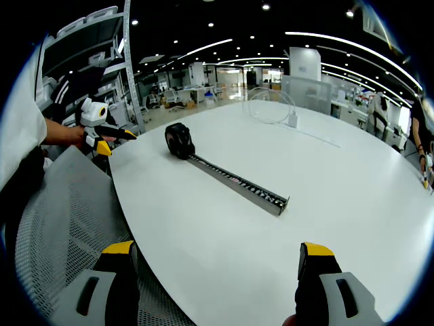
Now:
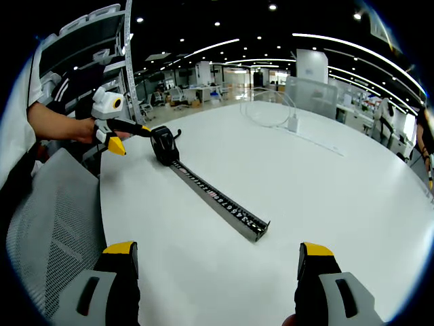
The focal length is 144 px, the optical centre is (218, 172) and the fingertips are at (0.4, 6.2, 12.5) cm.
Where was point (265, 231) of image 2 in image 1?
[286, 206]
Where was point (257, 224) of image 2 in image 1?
[279, 200]
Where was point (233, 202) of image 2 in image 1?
[255, 185]
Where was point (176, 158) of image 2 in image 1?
[192, 152]
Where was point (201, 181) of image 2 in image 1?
[221, 170]
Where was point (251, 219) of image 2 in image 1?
[273, 197]
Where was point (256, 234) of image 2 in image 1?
[280, 208]
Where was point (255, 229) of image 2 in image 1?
[277, 204]
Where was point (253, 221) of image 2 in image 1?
[275, 198]
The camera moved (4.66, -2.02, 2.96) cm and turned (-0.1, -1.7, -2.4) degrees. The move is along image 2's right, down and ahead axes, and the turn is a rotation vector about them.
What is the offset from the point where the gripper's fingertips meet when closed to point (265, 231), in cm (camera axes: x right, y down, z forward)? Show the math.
Same point in image 1: (286, 206)
Lens distortion: too large to triangulate
Depth ≈ 16.9 cm
Right of the camera ≈ 6.1 cm
Down from the camera ≈ 7.7 cm
Offset = (right, down, depth) − fingertips = (6.1, 7.7, 16.9) − (0.4, 6.2, 12.5) = (5.7, 1.5, 4.4) cm
If I closed now, would that point be between the fingertips? no
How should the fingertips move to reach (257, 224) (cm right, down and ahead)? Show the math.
Same point in image 1: (279, 200)
Lens distortion: too large to triangulate
Depth ≈ 17.3 cm
Right of the camera ≈ 5.0 cm
Down from the camera ≈ 6.8 cm
Offset = (right, down, depth) − fingertips = (5.0, 6.8, 17.3) − (0.4, 6.2, 12.5) = (4.6, 0.6, 4.8) cm
If I closed now, would that point be between the fingertips? no
